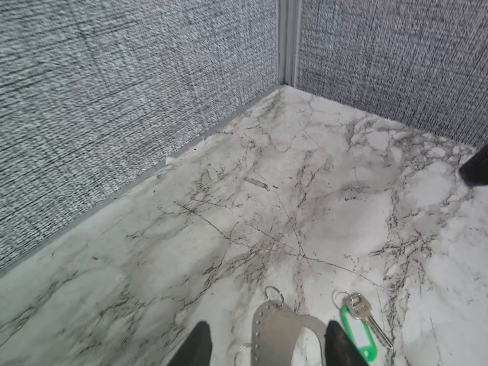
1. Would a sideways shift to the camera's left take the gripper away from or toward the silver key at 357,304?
away from
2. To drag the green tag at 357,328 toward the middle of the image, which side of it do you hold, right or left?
left
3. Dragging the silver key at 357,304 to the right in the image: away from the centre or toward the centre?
away from the centre
